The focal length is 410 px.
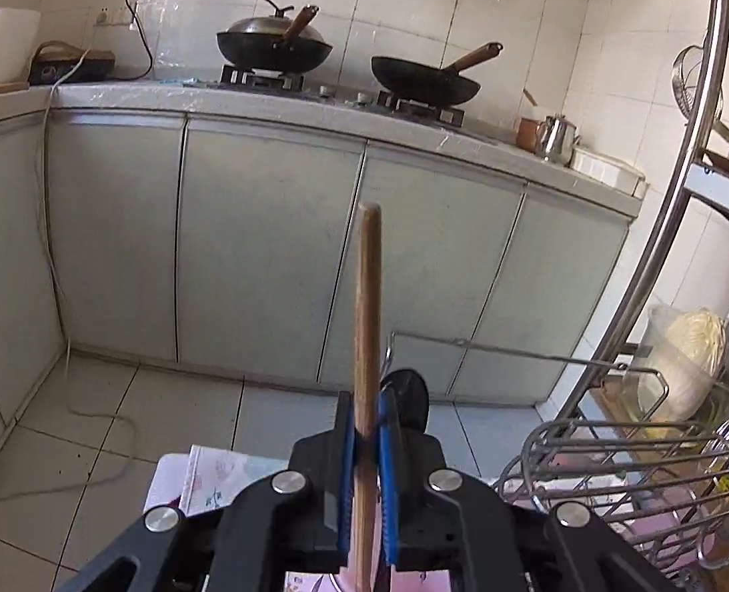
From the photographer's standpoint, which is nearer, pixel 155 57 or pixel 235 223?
pixel 235 223

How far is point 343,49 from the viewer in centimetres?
120.8

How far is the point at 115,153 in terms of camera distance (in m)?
0.77

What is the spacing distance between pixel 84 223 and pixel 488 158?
0.98m

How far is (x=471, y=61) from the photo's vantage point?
80.2cm

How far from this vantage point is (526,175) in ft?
2.93

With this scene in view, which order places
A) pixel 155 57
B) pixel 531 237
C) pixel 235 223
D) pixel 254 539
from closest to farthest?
pixel 254 539 → pixel 235 223 → pixel 531 237 → pixel 155 57

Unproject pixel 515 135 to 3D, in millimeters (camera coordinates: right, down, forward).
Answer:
(563, -605, 1383)

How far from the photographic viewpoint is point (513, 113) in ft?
4.43

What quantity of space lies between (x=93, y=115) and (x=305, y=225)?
22.71 inches

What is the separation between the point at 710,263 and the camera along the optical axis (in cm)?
70.0

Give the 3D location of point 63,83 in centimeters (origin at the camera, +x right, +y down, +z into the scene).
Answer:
(-74.5, -52.8, 70.7)

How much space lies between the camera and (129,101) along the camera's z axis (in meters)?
0.71

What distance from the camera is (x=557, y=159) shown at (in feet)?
3.70

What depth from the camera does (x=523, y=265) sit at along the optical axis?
102.0 centimetres

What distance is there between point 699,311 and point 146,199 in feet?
3.67

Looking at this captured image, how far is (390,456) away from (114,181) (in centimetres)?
97.5

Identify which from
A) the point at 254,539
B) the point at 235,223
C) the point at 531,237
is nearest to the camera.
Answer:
the point at 254,539

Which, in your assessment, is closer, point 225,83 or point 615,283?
point 225,83

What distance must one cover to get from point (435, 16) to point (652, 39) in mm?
742

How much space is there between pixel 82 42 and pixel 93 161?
0.78m

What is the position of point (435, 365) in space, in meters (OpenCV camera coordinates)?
(0.205, 0.199, 1.160)
